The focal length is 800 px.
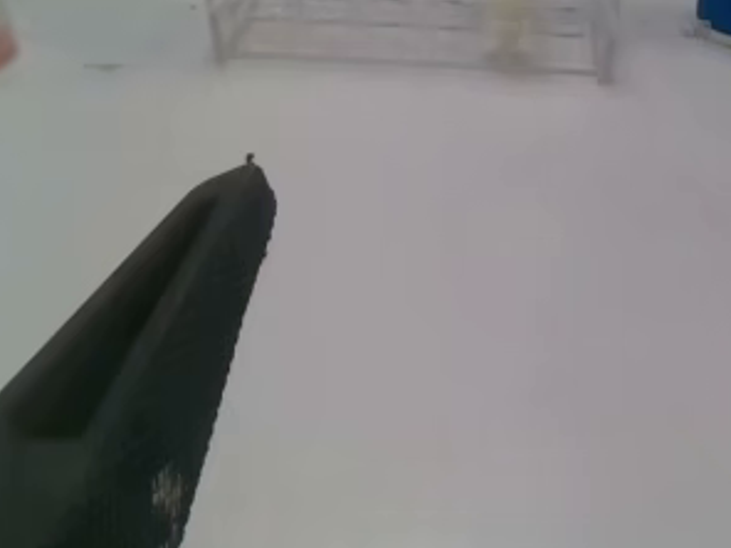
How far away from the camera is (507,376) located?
0.31m

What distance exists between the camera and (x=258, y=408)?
30.8cm

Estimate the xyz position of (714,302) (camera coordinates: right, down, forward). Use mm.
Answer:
(151, 13, 328)

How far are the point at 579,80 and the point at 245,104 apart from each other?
0.20 metres

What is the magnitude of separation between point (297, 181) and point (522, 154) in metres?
0.12

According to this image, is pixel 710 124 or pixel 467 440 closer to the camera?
pixel 467 440

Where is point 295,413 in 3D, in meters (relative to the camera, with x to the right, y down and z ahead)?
(-0.024, 0.051, 0.305)

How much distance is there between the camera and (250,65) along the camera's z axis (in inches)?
19.39

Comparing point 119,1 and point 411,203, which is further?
point 119,1

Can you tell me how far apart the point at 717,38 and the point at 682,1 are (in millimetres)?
58

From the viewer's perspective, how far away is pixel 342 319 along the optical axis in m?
0.34

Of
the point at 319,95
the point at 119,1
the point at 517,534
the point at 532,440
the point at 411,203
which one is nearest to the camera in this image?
the point at 517,534

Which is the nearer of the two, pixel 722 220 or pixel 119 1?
pixel 722 220

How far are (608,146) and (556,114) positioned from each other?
4.1 cm

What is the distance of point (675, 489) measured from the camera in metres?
0.27

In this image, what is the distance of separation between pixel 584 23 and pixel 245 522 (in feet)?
1.17

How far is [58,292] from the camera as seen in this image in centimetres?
36.0

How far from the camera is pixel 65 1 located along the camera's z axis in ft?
1.85

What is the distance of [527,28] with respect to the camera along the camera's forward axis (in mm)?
463

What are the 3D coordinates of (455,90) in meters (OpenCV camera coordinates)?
(0.053, -0.107, 0.462)

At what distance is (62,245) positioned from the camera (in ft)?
1.25

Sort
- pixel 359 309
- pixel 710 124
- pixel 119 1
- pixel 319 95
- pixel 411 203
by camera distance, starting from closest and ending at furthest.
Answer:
pixel 359 309 → pixel 411 203 → pixel 710 124 → pixel 319 95 → pixel 119 1

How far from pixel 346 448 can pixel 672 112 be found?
11.02 inches
